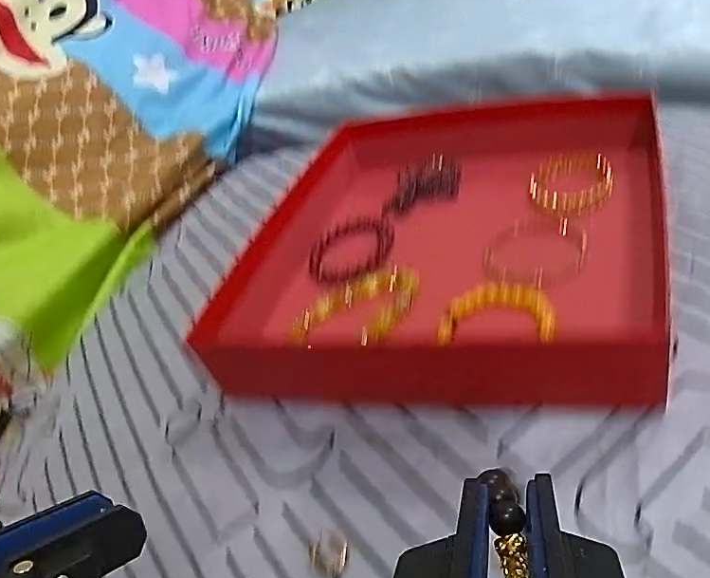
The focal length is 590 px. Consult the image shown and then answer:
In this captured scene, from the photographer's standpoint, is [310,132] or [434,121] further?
[310,132]

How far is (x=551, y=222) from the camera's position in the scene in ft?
1.158

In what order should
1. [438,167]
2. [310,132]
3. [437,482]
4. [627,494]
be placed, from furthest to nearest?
1. [310,132]
2. [438,167]
3. [437,482]
4. [627,494]

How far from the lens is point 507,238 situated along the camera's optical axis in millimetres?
355

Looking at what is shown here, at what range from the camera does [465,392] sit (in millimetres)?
255

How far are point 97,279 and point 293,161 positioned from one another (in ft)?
0.720

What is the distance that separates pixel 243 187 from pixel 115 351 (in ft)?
0.683

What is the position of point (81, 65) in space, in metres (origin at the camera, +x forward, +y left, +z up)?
(0.580, 0.321, 0.251)

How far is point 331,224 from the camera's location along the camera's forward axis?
17.36 inches

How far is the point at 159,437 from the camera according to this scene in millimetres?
336

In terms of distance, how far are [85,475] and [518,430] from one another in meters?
0.269

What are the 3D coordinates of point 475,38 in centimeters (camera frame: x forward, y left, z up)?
(58.4, -11.5, 27.1)

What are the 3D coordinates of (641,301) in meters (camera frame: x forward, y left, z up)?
(0.276, -0.146, -0.005)

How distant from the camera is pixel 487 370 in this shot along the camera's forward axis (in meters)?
0.239

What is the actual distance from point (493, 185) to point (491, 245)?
7.2cm

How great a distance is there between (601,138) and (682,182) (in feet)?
0.236

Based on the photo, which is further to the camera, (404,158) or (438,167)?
(404,158)

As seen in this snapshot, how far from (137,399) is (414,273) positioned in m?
0.201

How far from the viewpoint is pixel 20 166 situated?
0.527m

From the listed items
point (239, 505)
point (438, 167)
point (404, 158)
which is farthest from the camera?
point (404, 158)

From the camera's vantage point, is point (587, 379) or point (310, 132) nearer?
point (587, 379)

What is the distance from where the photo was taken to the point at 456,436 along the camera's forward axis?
25.8 centimetres

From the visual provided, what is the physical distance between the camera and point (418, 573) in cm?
8.7
